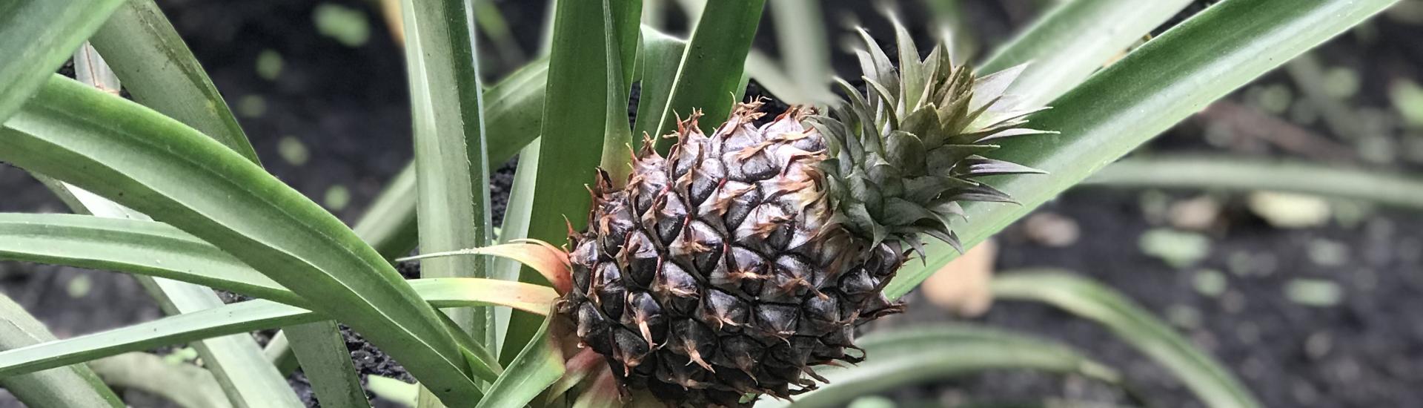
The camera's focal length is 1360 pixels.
How far from the camera would you say the pineapple crown seen at (x=915, y=142) is in centimetres? Just the number.
51.2

Tell me the distance between the camera and point (x=762, y=260). I need it in centimetres. Just the number.
53.6

Range to point (x=309, y=265) in centimetres? Just the number.
49.1

